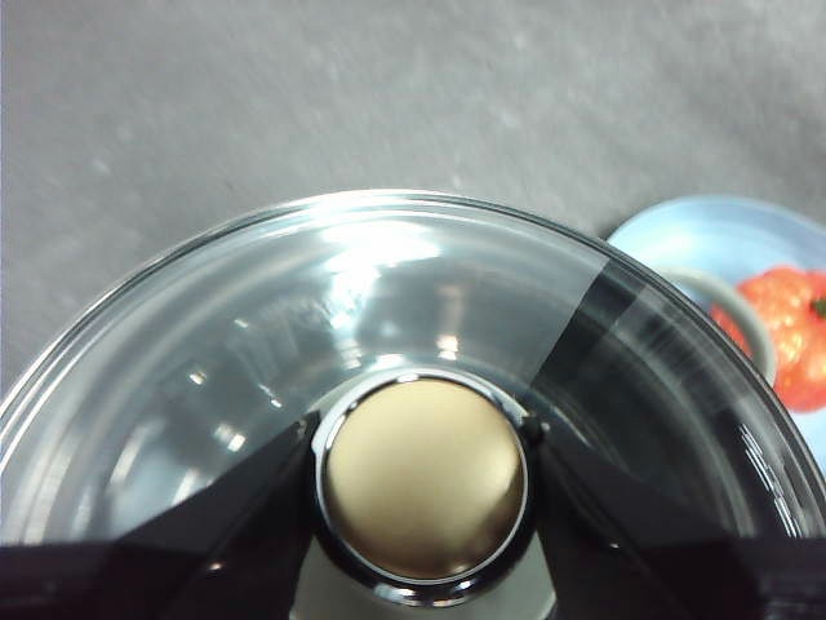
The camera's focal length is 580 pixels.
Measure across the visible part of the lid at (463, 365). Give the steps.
Physical size ≈ 19.4 cm
Opposite edges: (30, 370), (748, 362)
Apparent size = √((748 − 30)² + (370 − 362)²) = 718 px
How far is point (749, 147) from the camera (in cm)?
43.8
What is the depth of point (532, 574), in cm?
12.7
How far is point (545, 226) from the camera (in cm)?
18.8
